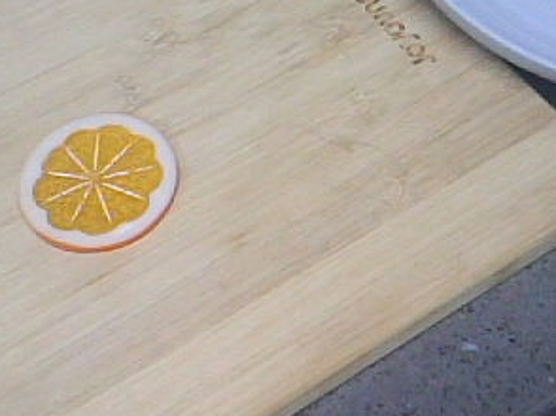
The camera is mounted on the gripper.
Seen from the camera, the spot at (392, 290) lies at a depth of 32cm.
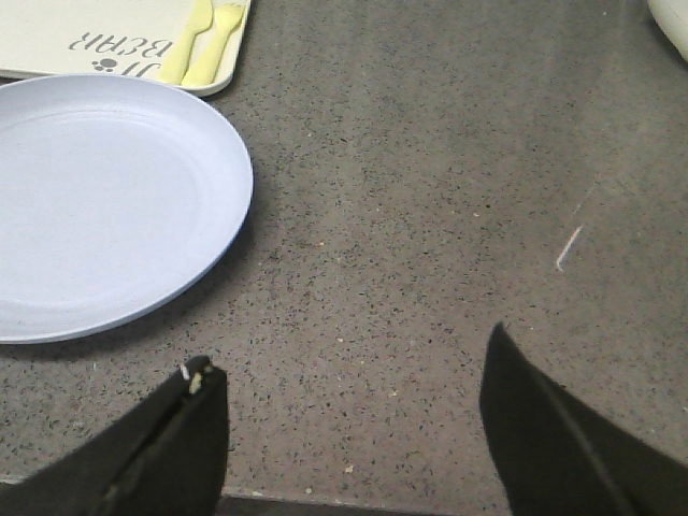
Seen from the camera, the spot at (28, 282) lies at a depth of 32cm.
